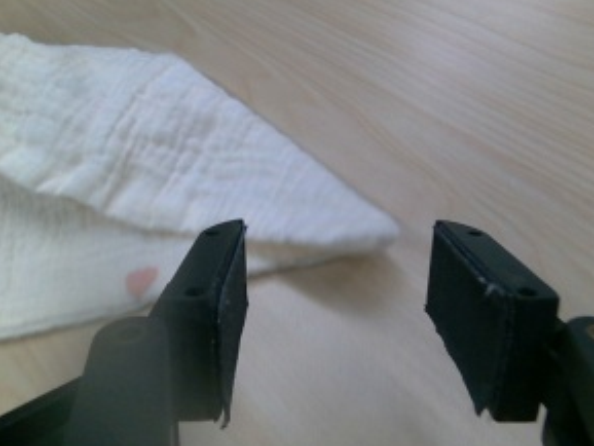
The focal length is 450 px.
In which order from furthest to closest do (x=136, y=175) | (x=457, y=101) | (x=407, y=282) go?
(x=457, y=101) → (x=136, y=175) → (x=407, y=282)

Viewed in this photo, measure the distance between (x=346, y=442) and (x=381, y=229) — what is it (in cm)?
7.6

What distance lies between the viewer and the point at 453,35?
0.258 metres

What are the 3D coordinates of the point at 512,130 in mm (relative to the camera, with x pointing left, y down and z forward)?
(-101, -43, 208)

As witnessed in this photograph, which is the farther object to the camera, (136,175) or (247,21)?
(247,21)

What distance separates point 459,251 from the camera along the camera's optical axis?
0.286ft

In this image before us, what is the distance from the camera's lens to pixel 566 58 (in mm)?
233

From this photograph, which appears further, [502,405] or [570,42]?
[570,42]

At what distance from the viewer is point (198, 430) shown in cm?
14.7

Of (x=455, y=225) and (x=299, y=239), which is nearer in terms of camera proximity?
(x=455, y=225)

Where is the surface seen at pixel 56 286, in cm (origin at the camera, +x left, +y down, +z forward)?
(10.2, 2.7, 18.8)

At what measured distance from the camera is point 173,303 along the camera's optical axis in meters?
0.071

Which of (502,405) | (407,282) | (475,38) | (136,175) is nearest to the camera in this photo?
(502,405)

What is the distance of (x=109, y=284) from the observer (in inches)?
7.35

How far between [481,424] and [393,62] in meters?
0.190

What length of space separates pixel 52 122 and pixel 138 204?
2.40 inches

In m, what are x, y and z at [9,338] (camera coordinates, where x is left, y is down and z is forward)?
(0.115, 0.046, 0.178)

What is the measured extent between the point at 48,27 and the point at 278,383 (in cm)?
32.3

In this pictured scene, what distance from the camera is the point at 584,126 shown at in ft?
0.669

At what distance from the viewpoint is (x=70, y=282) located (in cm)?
18.9

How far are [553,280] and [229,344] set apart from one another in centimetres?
13.4

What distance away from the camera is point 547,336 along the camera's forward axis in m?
0.069

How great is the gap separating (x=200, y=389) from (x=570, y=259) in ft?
0.495
